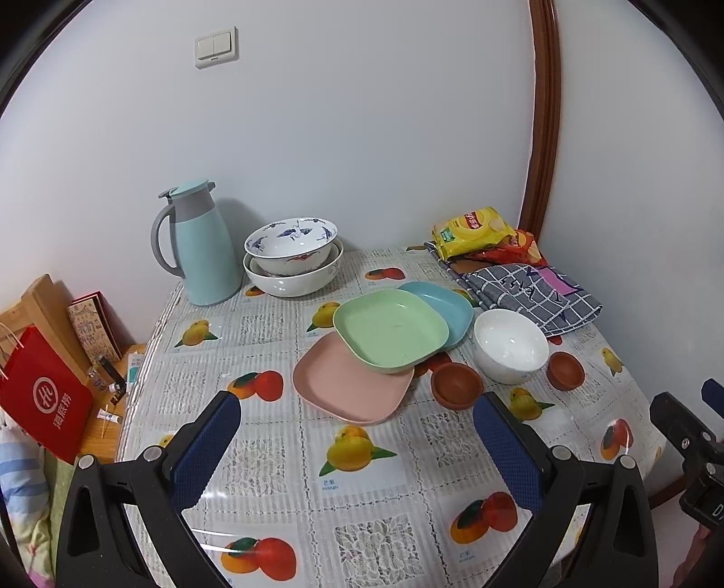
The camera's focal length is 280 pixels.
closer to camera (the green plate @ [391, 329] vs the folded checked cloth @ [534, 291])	The green plate
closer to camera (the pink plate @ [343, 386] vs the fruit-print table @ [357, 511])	The fruit-print table
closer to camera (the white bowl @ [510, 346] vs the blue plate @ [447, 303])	The white bowl
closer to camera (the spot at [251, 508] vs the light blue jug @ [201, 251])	The spot at [251, 508]
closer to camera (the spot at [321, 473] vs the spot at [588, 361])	The spot at [321, 473]
